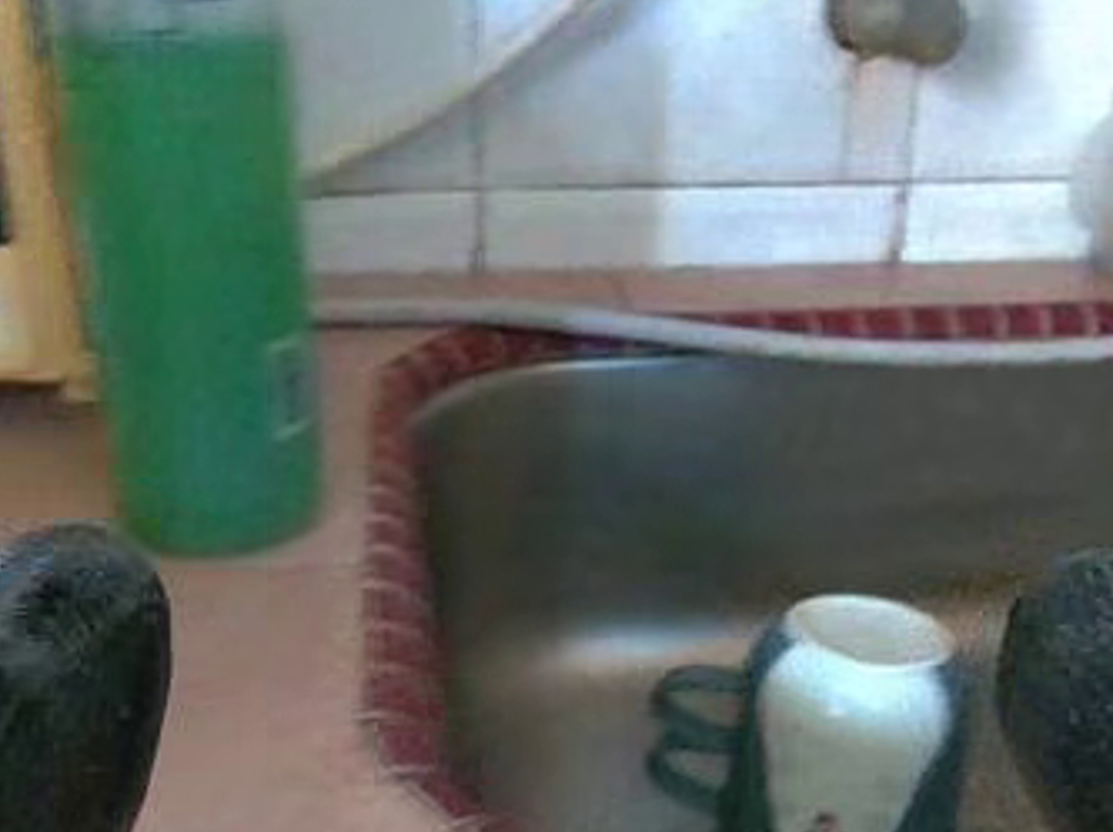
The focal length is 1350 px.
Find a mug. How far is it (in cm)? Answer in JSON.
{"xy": [827, 743], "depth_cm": 42.7}
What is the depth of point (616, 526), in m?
0.545
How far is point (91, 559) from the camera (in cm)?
9.3
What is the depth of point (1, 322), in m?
0.404
